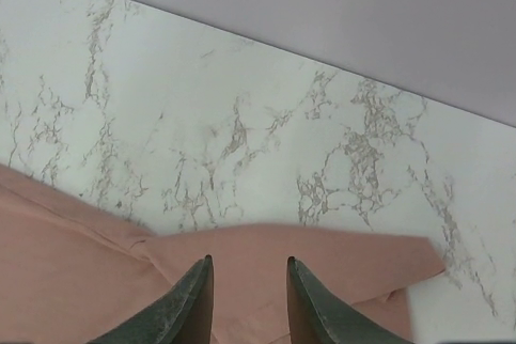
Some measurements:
The cloth near (19,262) lies ahead of the gripper tips, along the gripper axis, by 5 inches.
To bring the tool in line with the cloth near (19,262), nudge it left.
